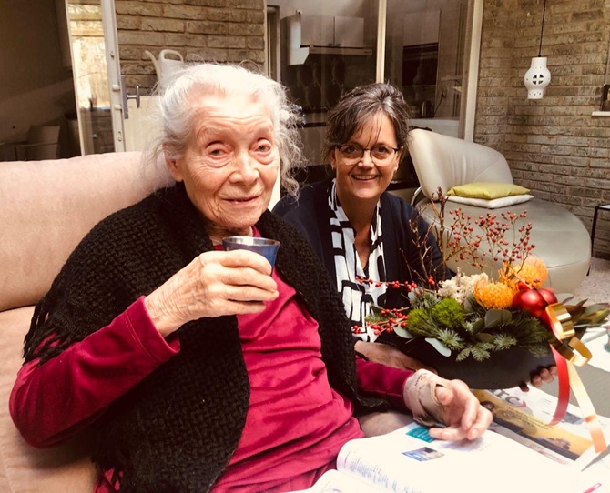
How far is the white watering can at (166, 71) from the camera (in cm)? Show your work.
Edges: (146, 56), (183, 56)
Physical size ≈ 22.2 cm
Size in the image = 183 − 146 = 37 px
Focal length ≈ 550 px
Depth = focal length × physical size ÷ size in the image = 550 × 22.2 ÷ 37 = 330.0 cm
